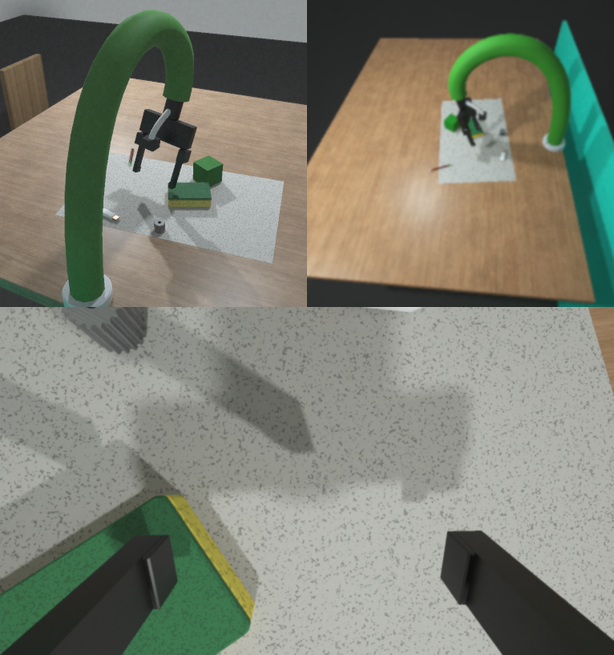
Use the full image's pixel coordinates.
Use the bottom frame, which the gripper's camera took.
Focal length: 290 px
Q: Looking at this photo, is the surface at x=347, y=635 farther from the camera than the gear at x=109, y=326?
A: Yes
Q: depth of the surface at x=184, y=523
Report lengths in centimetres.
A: 11.8 centimetres or so.
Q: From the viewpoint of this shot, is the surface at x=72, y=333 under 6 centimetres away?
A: No
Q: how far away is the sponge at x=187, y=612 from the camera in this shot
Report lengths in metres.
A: Roughly 0.114 metres.
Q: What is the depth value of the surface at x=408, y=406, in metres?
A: Depth: 0.153 metres.
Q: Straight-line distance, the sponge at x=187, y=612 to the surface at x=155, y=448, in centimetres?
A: ~7.7 centimetres
